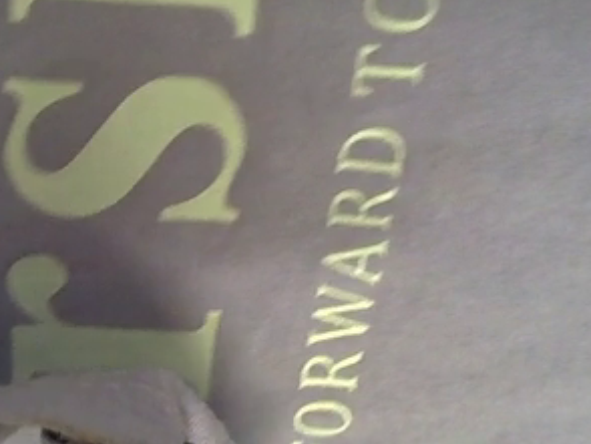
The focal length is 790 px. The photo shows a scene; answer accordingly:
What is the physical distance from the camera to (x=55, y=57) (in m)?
0.101

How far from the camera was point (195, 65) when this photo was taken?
0.104m

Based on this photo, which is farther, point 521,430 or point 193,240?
point 521,430

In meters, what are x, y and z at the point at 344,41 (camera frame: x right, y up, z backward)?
(0.006, 0.024, -0.106)

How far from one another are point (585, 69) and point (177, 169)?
0.057 m

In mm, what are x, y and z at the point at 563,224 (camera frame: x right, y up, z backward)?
(38, 0, -123)

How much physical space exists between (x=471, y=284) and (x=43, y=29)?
0.238 feet

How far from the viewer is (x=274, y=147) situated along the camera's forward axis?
0.111m

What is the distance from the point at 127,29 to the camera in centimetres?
10.1

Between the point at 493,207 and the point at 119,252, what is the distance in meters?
0.054

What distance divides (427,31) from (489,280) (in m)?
0.040

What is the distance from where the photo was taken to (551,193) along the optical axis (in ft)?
0.394

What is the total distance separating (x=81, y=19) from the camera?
99 millimetres

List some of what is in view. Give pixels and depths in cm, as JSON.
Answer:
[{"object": "white lettering", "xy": [127, 155], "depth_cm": 10.8}]

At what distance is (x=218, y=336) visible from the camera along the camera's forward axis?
0.400ft

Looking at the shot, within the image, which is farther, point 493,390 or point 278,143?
point 493,390

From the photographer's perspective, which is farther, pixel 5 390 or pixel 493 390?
pixel 493 390

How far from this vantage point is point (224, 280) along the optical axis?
118 mm
